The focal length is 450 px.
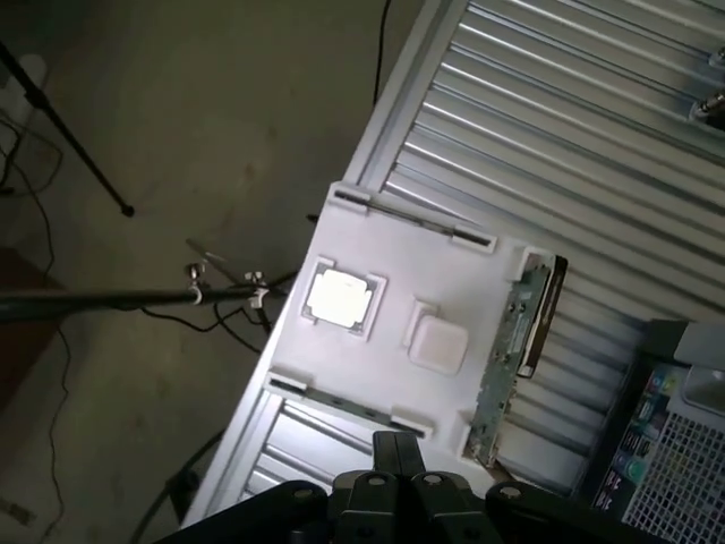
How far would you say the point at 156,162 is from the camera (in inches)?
51.85

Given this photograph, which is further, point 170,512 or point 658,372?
point 170,512

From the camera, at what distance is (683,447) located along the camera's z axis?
30.0 cm

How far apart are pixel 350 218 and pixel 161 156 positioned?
1134mm

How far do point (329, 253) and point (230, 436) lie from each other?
0.189 metres

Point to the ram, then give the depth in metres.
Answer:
(509,360), 0.326 metres

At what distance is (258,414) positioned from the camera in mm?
403

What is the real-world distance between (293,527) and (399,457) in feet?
0.138

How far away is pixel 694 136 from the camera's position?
1.272 ft

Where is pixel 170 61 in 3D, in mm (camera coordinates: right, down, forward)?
(-578, -651, 1335)

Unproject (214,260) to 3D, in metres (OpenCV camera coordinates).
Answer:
(-0.422, -0.049, 1.277)

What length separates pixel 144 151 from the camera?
4.337 feet

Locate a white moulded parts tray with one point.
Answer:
(385, 373)

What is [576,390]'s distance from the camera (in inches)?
15.23

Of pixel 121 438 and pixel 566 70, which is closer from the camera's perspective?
pixel 566 70

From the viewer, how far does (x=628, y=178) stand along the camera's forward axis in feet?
1.281

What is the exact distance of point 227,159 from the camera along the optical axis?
129.9 cm

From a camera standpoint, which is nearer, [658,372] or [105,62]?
[658,372]

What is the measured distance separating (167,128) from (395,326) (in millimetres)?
1217
